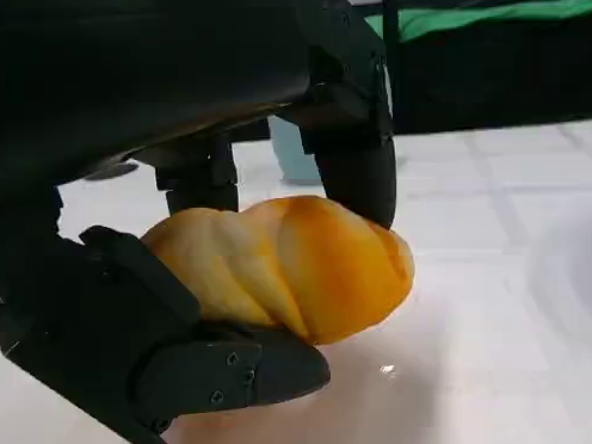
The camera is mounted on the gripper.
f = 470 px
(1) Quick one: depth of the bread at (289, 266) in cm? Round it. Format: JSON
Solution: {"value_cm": 12}
